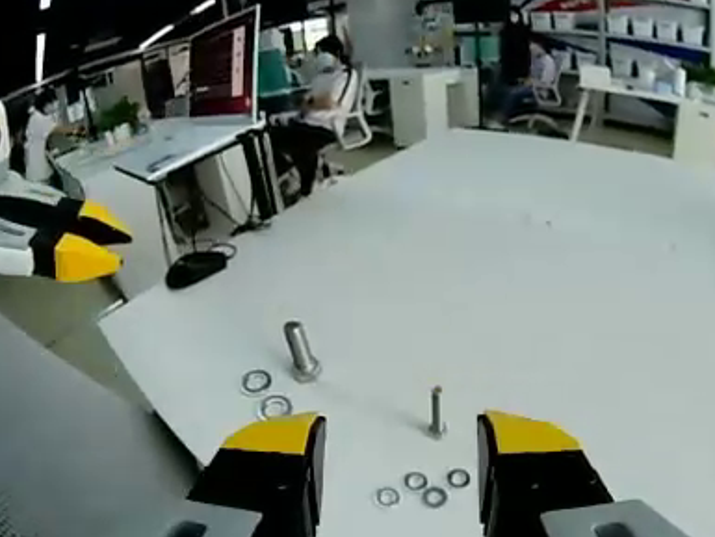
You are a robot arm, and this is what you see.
* **Euclidean the upright stud located at 437,411–the thicker bolt located at 301,350 (centimeters):** 14.6
* **extra camera distance the surface at 374,49 compared to the thicker bolt located at 301,350 (centimeters):** 526.7
* **camera range to the upright stud located at 437,411 (centimeters):** 29.8
* **the washers located at 420,482 z distance from camera (centimeters):** 27.8
* **the surface at 654,181 depth estimate (centimeters):** 71.3
* **the surface at 394,184 camera depth (centimeters):** 85.1
* **line length the surface at 485,78 to the surface at 654,181 (centimeters):** 405.1
* **depth reading for the surface at 418,383 (centimeters):** 37.0
